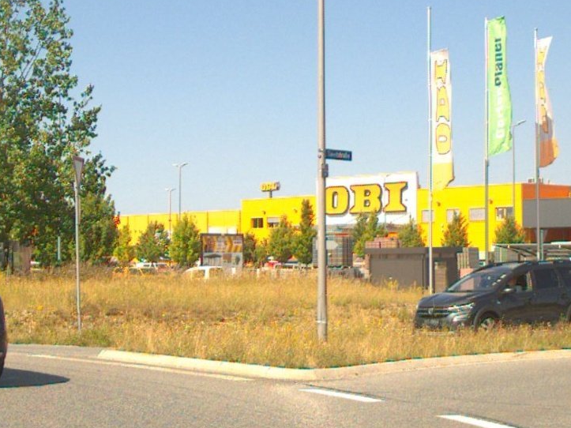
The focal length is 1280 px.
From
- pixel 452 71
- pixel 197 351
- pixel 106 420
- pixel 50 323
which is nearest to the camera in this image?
pixel 106 420

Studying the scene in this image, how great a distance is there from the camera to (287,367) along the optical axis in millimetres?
16703

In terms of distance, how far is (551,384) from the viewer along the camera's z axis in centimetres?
1650

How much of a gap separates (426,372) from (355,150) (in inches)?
173

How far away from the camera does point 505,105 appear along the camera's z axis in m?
43.5

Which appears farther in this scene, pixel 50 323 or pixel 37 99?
pixel 37 99

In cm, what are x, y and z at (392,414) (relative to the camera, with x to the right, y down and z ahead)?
(100, 178, 1188)

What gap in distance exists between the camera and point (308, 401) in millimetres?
13073

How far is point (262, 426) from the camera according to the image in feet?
35.9

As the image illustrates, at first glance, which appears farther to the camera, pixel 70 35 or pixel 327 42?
pixel 70 35

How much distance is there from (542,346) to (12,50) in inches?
940

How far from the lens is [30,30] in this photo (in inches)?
1632

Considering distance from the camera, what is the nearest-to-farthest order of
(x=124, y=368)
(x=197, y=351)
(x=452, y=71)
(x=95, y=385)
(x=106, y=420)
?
(x=106, y=420) → (x=95, y=385) → (x=124, y=368) → (x=197, y=351) → (x=452, y=71)

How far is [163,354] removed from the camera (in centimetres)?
1871

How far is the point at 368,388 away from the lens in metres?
14.8

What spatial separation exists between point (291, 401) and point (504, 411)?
7.15ft

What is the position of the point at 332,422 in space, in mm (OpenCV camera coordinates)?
(416, 1755, 11263)

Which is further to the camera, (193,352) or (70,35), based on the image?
(70,35)

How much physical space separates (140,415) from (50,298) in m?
18.8

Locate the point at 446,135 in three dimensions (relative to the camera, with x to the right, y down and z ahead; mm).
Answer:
(5226, -2435, 41508)

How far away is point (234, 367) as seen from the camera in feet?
56.9

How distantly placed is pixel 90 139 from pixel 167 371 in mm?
25043

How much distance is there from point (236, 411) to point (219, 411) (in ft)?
0.58
